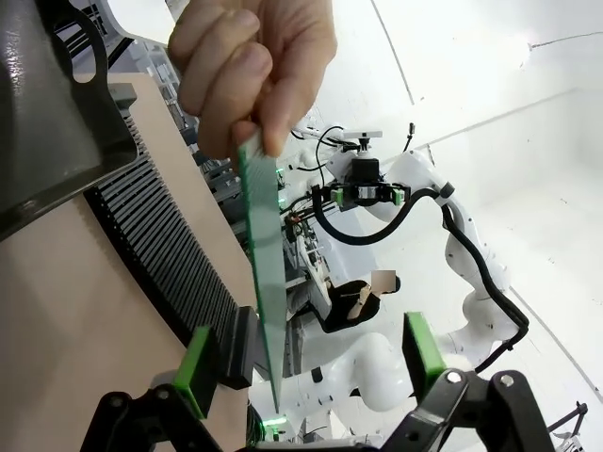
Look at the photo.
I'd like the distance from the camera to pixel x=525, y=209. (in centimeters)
405.6 cm
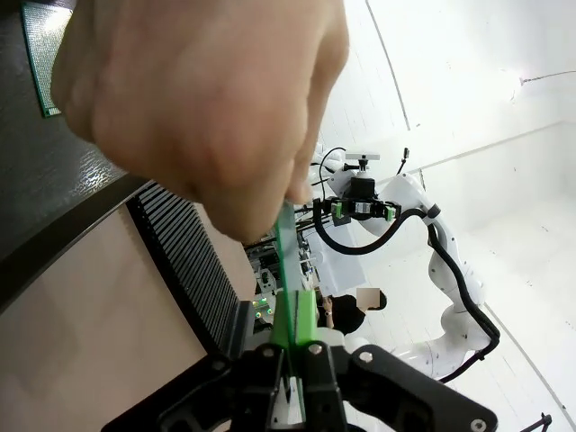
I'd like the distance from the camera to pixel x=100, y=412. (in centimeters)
22.9 cm
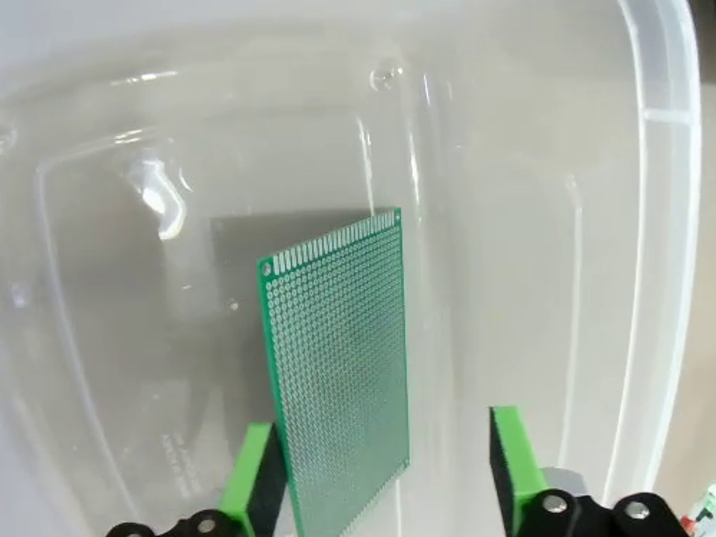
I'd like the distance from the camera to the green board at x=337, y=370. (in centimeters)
17.0 cm
